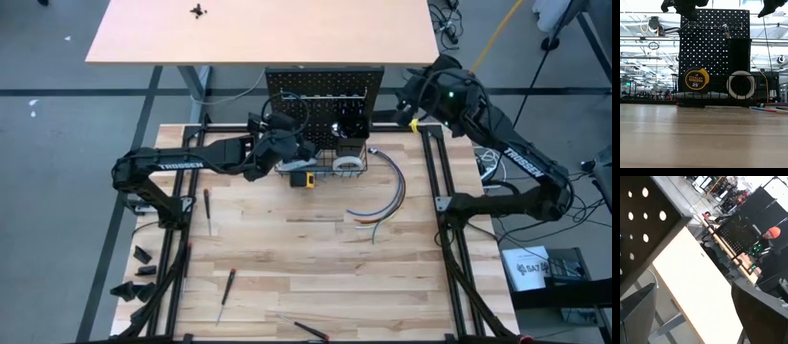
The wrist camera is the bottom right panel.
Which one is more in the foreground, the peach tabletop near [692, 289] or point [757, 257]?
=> the peach tabletop near [692, 289]
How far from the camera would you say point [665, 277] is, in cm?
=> 91.7 cm
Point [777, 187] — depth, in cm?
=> 273.1 cm
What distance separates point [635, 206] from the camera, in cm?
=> 12.4 cm
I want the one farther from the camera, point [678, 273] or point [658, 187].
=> point [678, 273]
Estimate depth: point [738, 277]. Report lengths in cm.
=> 245.9 cm
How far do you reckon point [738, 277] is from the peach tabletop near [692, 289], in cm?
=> 153.0 cm
